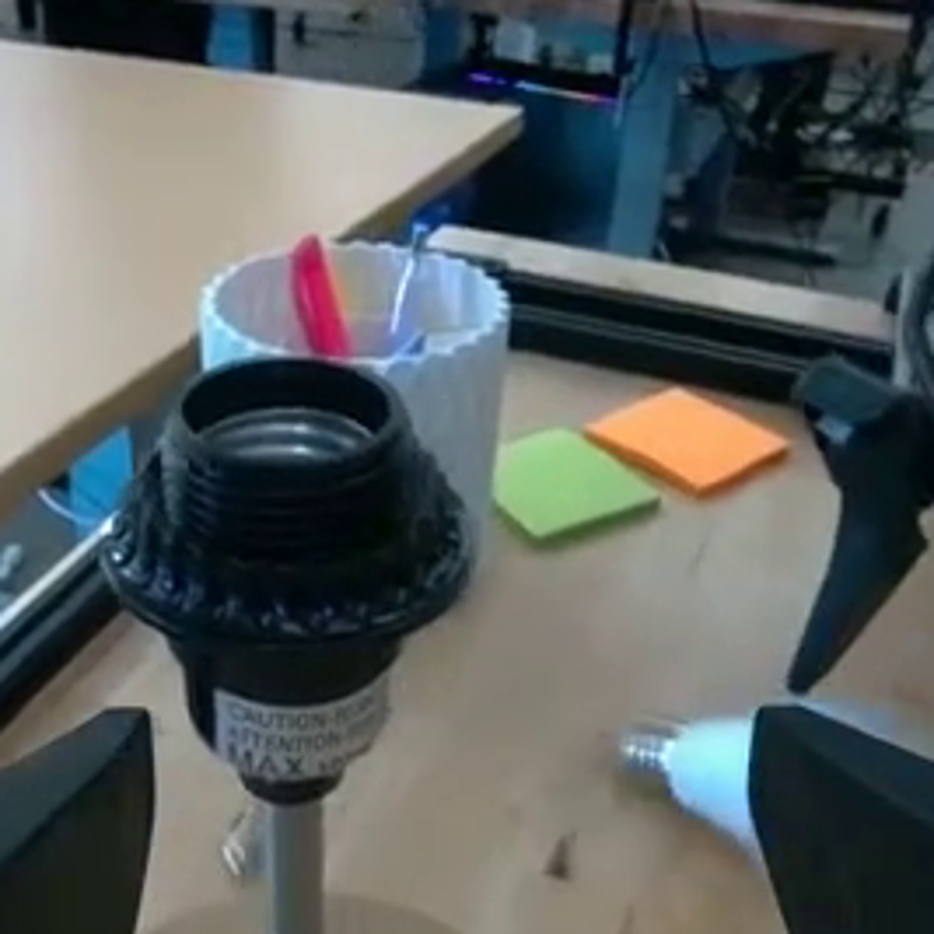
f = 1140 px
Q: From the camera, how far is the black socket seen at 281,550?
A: Somewhere near 145 mm.
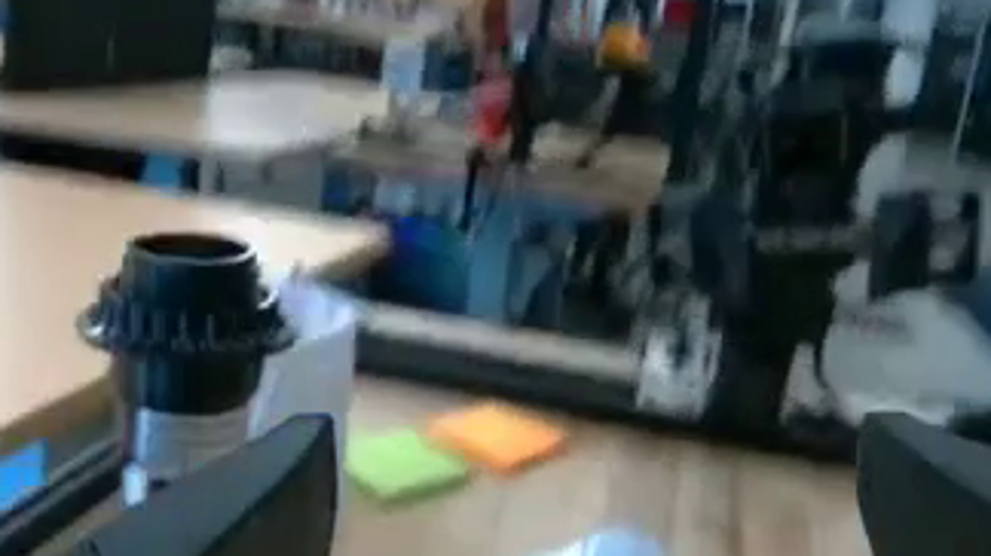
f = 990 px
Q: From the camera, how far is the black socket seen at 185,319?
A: Somewhere near 236 mm.
